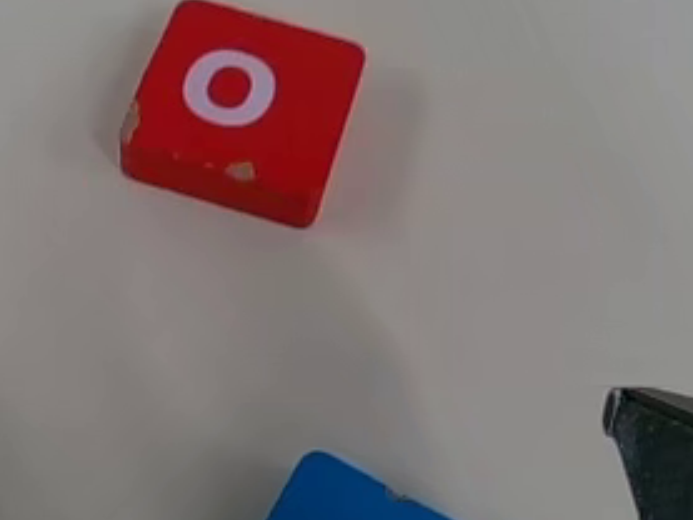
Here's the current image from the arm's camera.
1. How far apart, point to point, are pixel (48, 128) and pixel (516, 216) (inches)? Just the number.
3.3
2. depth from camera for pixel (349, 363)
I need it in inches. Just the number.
6.2
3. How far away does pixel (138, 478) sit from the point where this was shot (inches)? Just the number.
5.6
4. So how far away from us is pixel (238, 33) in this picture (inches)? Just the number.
6.9
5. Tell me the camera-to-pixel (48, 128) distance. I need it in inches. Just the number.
6.8
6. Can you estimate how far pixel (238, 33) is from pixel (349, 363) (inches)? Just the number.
2.4
